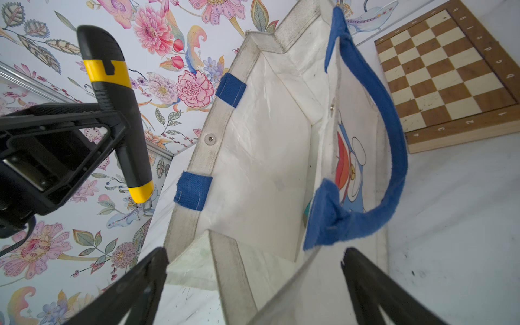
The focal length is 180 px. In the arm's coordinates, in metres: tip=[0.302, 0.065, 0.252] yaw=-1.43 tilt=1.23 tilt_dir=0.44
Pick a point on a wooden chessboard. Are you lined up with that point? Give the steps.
Wooden chessboard: at (452, 75)
Spot straight below the gripper: (369, 289)
Gap right in the image: about 0.196 m
Gap up in the image: about 0.227 m
Image right, in the arm's axes = (cos(yaw), sin(yaw)) = (cos(-1.43), sin(-1.43)) = (0.140, -0.990)
Image up, in the arm's axes = (-sin(yaw), cos(yaw)) = (0.990, 0.140)
Move = gap right * image right + gap up * image up = 0.196 * (0.140, -0.990) + 0.227 * (0.990, 0.140) = (0.252, -0.162) m
Goal = tip + move = (0.302, 0.065) + (0.252, -0.162) = (0.554, -0.097) m
Distance to move = sqrt(0.252^2 + (-0.162)^2) = 0.300 m
Lined up (within 0.02 m)? 0.300 >= 0.02, so no
